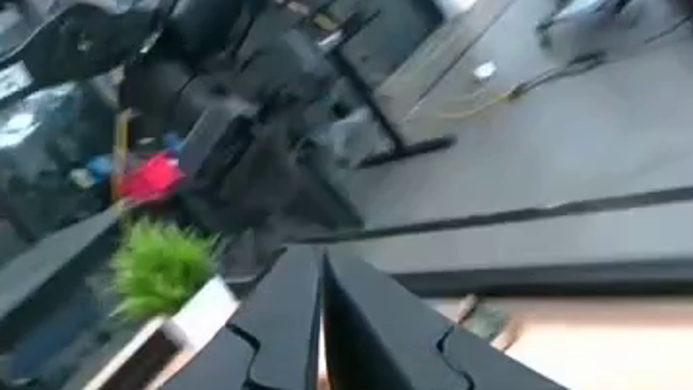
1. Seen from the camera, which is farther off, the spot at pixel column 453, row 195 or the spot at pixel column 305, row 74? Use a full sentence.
Seen from the camera, of the spot at pixel column 453, row 195 and the spot at pixel column 305, row 74 the further one is the spot at pixel column 453, row 195.
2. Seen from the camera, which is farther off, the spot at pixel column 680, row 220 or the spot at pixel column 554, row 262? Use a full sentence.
Seen from the camera, of the spot at pixel column 680, row 220 and the spot at pixel column 554, row 262 the further one is the spot at pixel column 680, row 220.
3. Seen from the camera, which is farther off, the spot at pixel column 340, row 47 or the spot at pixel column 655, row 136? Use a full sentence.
Seen from the camera, of the spot at pixel column 340, row 47 and the spot at pixel column 655, row 136 the further one is the spot at pixel column 340, row 47.
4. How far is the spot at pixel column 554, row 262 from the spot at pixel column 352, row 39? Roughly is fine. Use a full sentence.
The actual distance between the spot at pixel column 554, row 262 and the spot at pixel column 352, row 39 is close to 10 feet.
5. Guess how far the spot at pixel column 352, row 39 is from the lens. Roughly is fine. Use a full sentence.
The spot at pixel column 352, row 39 has a depth from the camera of 11 feet.
